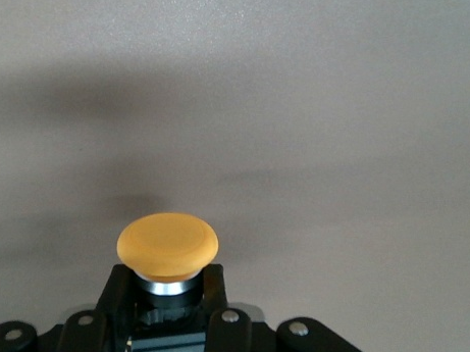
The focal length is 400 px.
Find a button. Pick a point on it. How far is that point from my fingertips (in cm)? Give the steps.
Where the fingertips would meet: at (167, 286), depth ≈ 16.4 cm
Button: at (166, 247), depth ≈ 15.0 cm
Forward = object depth - fingertip depth = 15.0 - 16.4 = -1.4 cm
Right of the fingertips ≈ 0.1 cm
Down from the fingertips ≈ -2.0 cm
Distance = √(forward² + right² + down²) = √((-1.4)² + 0.1² + (-2.0)²) = 2.4 cm
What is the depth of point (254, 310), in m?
0.24
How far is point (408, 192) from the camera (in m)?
0.23
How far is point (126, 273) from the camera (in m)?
0.15
